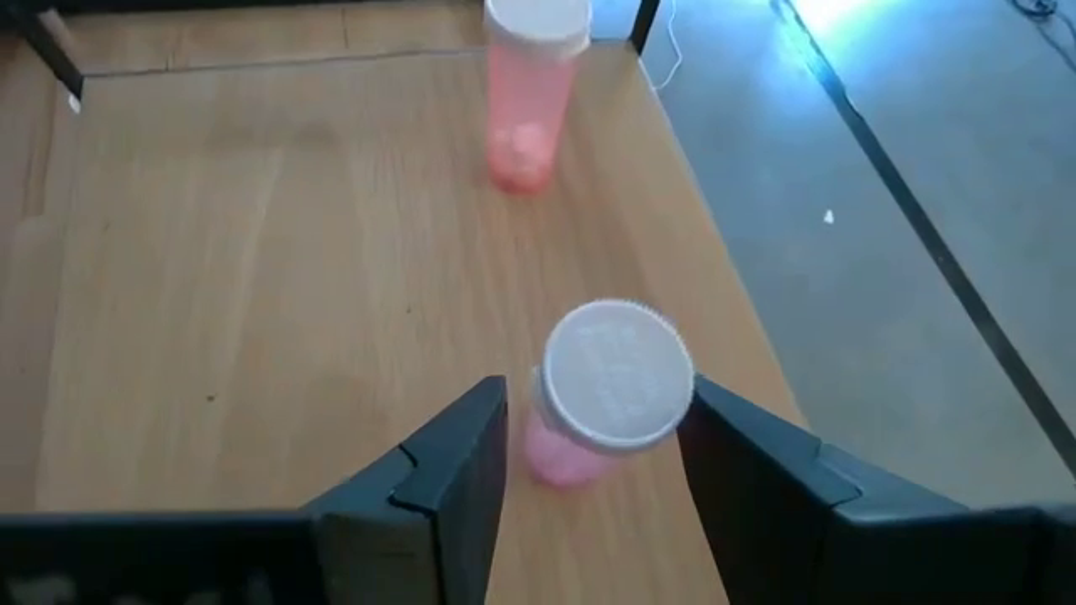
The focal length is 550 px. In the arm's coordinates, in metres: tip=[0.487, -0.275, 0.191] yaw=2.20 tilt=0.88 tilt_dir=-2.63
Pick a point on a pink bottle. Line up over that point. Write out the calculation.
Pink bottle: pixel (601, 412)
Where the gripper would land: (601, 395)
Error right in the picture: about -0.005 m
Error up in the picture: about -0.009 m
Picture right, in the arm's axes = (cos(yaw), sin(yaw)) = (cos(2.20), sin(2.20)) = (-0.589, 0.808)
Picture up, in the arm's axes = (-sin(yaw), cos(yaw)) = (-0.808, -0.589)
Move = error right * picture right + error up * picture up = -0.005 * (-0.589, 0.808) + (-0.009) * (-0.808, -0.589) = (0.010, 0.001) m
Goal = tip + move = (0.487, -0.275) + (0.010, 0.001) = (0.497, -0.274) m
Distance to move = sqrt(0.010^2 + 0.001^2) = 0.010 m
Lined up already (within 0.02 m)? 0.010 < 0.02, so yes
